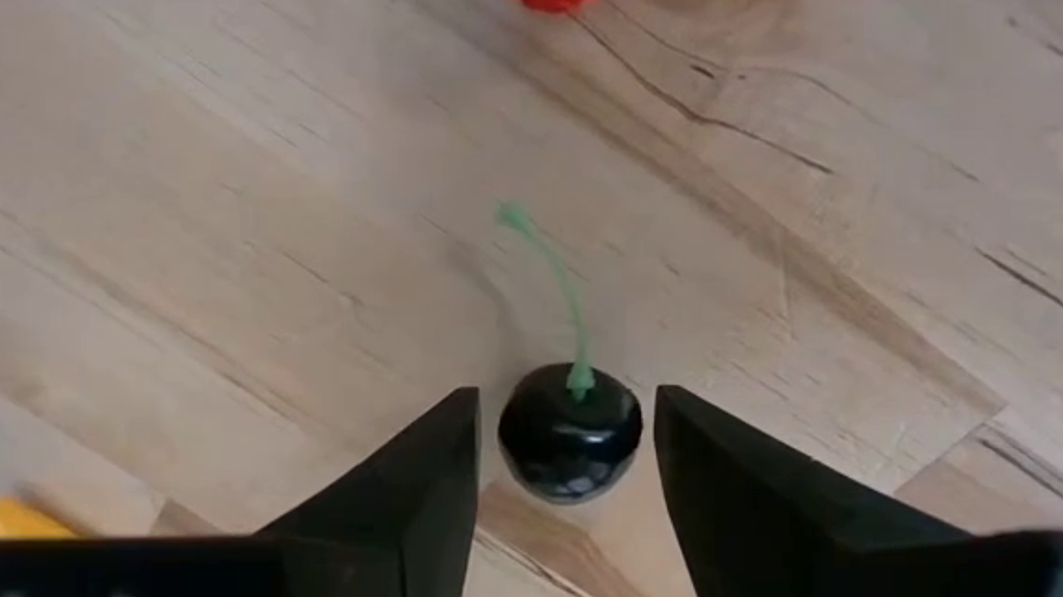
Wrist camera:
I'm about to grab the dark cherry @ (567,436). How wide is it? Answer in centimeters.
Something like 2.4 centimeters.
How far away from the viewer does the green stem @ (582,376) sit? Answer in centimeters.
10.7 centimeters, roughly.
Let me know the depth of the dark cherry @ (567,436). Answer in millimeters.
Roughly 102 millimeters.
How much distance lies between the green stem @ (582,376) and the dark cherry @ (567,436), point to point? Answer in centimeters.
Estimated: 1.1 centimeters.
